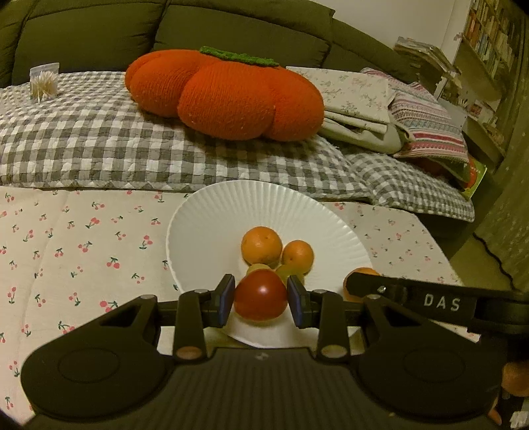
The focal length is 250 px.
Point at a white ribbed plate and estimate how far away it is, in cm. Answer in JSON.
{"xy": [208, 227], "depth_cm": 24.6}
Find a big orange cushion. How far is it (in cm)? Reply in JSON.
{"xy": [232, 100], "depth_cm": 28.1}
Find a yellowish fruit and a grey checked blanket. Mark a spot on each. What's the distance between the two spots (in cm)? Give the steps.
Yellowish fruit: at (298, 254), depth ≈ 24.6 cm
Grey checked blanket: at (91, 136), depth ≈ 26.0 cm
Gap across the image ≈ 30.5 cm
Depth gap = 26.0 − 24.6 = 1.4 cm
Distance = √(gap across the image² + depth gap²) = √(30.5² + 1.4²) = 30.5 cm
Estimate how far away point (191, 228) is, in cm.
23.0
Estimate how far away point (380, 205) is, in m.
0.437
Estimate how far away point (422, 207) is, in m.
0.498
